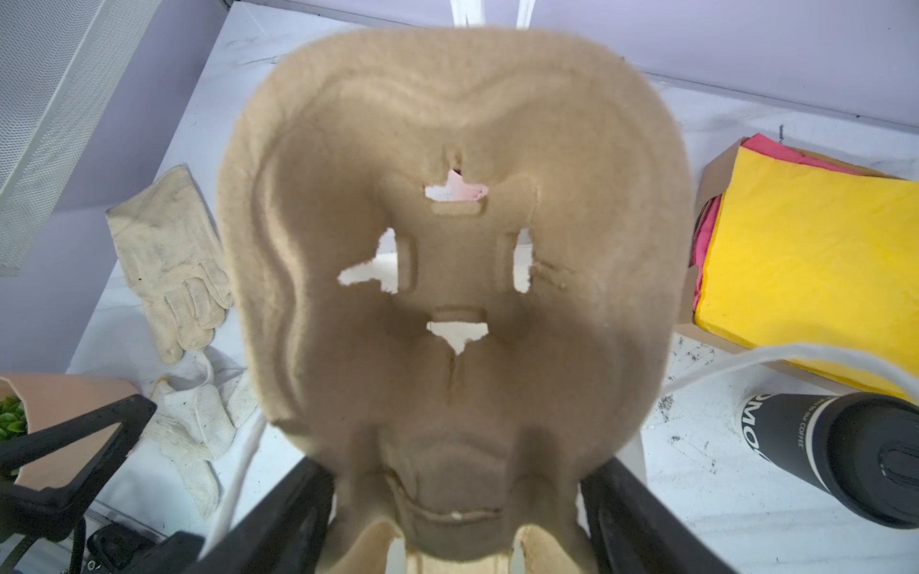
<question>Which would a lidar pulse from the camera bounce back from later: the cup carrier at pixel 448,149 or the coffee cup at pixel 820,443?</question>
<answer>The coffee cup</answer>
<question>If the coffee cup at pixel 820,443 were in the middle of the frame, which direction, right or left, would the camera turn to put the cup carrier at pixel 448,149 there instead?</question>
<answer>Left</answer>
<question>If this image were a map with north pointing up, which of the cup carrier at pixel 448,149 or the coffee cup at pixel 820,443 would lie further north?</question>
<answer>The cup carrier</answer>
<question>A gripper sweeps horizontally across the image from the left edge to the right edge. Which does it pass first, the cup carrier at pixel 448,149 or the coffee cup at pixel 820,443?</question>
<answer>The cup carrier</answer>
